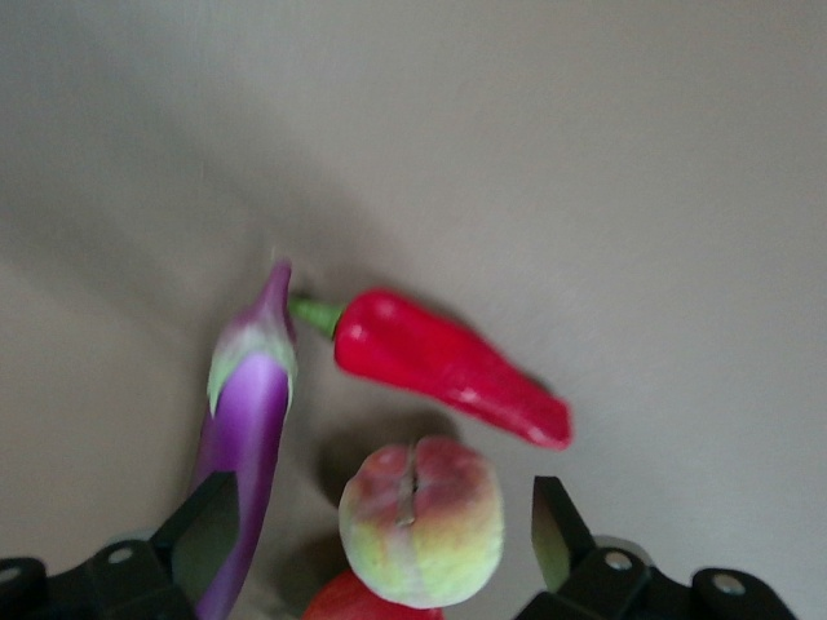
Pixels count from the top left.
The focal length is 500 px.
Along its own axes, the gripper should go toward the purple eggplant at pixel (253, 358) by 0.060 m to the left and 0.039 m up.
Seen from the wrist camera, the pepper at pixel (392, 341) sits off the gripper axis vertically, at 0.045 m up.
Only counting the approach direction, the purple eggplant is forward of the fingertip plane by 0.054 m.
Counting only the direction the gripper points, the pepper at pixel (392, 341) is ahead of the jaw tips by 0.065 m.
